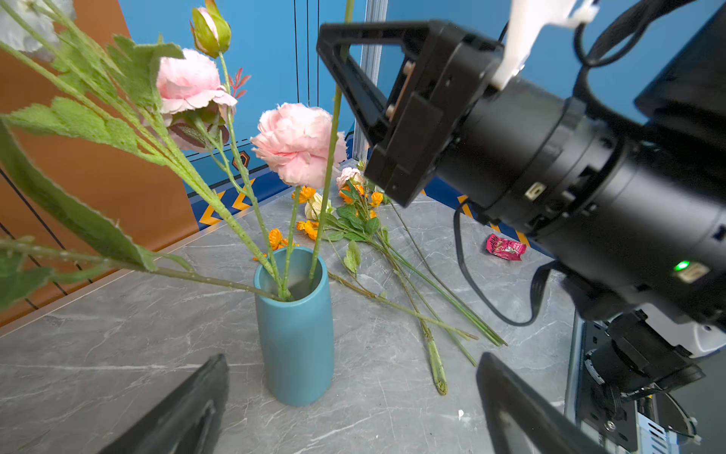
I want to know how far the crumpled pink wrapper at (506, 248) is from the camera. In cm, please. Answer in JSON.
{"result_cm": 61.8}
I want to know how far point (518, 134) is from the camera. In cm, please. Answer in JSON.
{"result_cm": 10.8}
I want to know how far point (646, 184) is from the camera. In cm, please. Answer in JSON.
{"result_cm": 9.9}
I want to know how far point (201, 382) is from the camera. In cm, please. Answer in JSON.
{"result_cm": 7.6}
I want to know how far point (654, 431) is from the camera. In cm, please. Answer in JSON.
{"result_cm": 38.0}
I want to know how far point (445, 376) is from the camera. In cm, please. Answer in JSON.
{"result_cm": 40.5}
